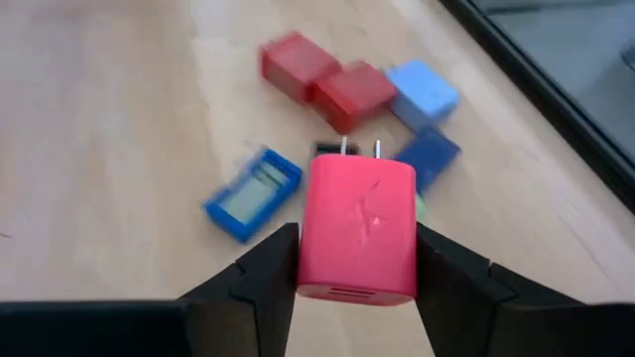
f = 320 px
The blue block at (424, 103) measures 0.062 m across.
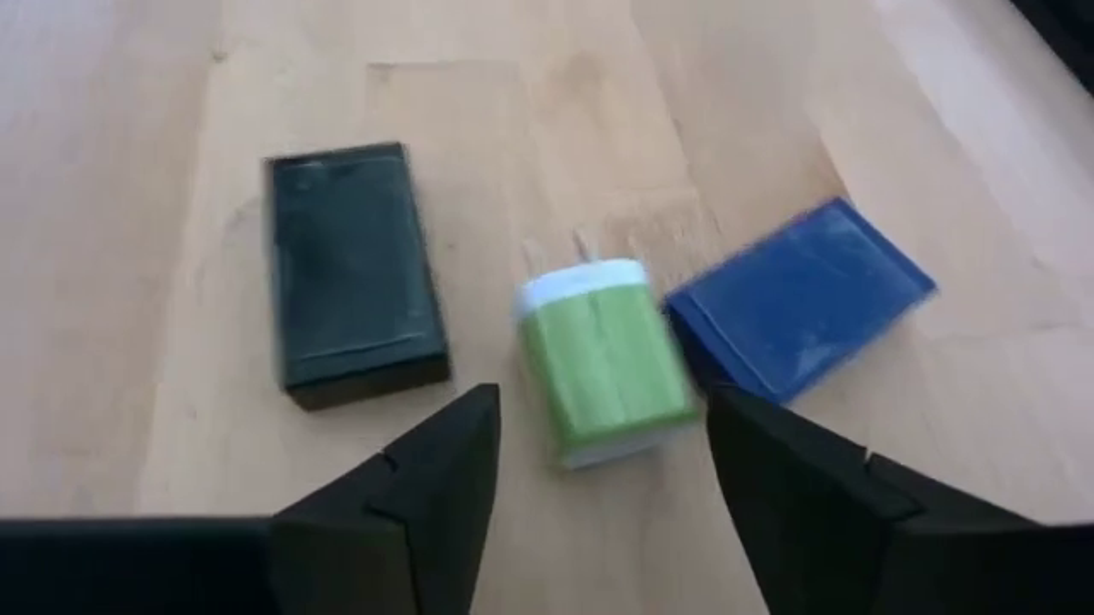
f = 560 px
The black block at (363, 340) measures 0.033 m across.
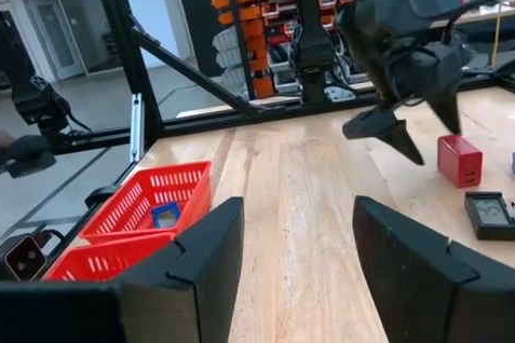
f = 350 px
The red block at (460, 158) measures 0.053 m across.
